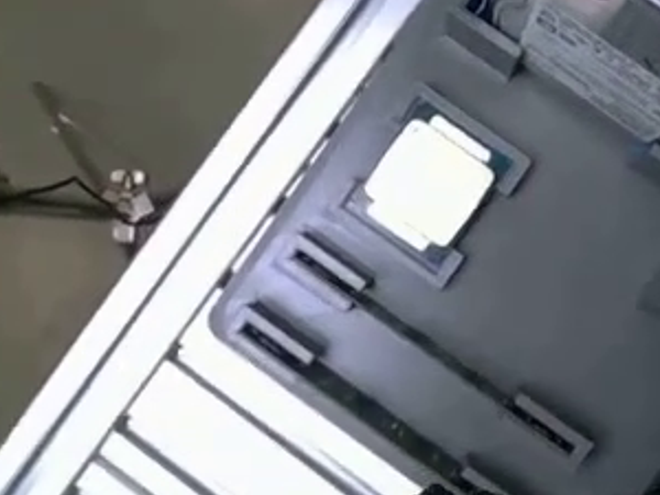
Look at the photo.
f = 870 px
the white label seen at (599, 56)/pixel (304, 421) farther from lens	pixel (304, 421)
the ram seen at (434, 346) z distance from camera	35.4 cm
measured depth of the silver hard drive seen at (654, 23)	21.9 cm
pixel (614, 287) → the square silver processor seen at (430, 181) length	8.7 cm
the square silver processor seen at (430, 181) depth from viewpoint	34.6 cm
d(pixel (1, 137), the white label seen at (599, 56))	117.9 cm
